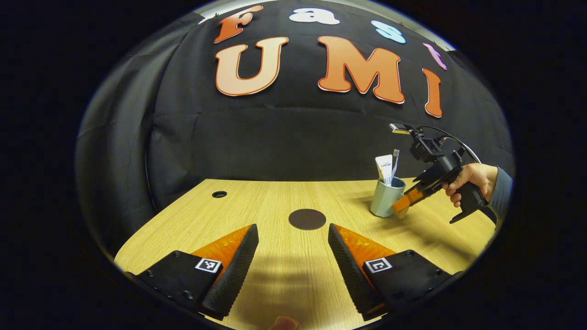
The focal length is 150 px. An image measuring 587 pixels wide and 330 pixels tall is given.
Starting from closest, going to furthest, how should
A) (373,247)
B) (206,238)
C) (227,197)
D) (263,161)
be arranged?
(373,247) < (206,238) < (227,197) < (263,161)

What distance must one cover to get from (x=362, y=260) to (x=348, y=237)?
0.036 metres

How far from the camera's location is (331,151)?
54.7cm

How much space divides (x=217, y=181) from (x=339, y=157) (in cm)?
51.2

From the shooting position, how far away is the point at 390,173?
1.041 ft

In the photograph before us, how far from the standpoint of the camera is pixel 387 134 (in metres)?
0.515

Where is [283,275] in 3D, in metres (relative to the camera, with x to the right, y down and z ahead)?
(-0.016, 0.193, 0.174)

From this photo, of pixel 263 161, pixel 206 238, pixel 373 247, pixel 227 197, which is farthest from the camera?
pixel 263 161

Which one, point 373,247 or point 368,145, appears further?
point 368,145

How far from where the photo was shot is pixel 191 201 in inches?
14.76

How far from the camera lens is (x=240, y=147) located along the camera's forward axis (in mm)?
532

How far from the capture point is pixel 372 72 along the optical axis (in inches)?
15.40

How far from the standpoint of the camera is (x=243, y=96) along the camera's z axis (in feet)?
1.476

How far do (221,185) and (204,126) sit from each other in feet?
0.911

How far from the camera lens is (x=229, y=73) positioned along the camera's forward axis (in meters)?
0.404

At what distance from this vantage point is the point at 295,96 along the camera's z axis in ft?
1.495

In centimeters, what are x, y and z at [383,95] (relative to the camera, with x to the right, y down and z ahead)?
(36.1, -33.3, 43.4)

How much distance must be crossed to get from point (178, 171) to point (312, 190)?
0.585 m

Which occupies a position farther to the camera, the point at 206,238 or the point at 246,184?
the point at 246,184

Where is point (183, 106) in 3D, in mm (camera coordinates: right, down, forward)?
(-460, -298, 434)

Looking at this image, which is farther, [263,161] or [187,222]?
[263,161]

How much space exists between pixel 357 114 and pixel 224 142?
1.715 ft

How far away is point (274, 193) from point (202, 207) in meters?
0.236
